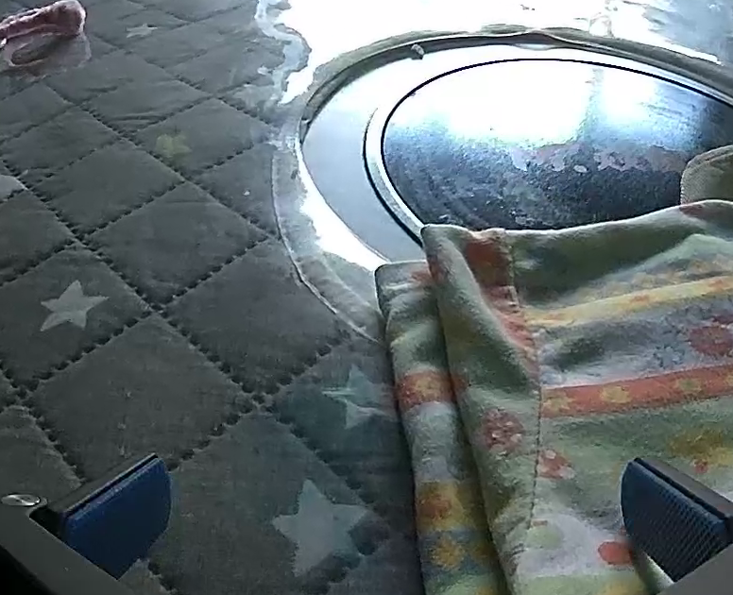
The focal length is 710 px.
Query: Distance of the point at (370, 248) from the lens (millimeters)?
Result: around 263 millimeters
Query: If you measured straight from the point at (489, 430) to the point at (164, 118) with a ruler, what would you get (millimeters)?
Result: around 241 millimeters
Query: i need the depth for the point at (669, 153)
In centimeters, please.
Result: around 32.4 centimeters
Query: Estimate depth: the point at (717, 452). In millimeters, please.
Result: around 165 millimeters
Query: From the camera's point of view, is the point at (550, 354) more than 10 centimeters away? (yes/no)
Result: yes
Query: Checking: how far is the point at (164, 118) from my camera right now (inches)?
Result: around 13.2 inches
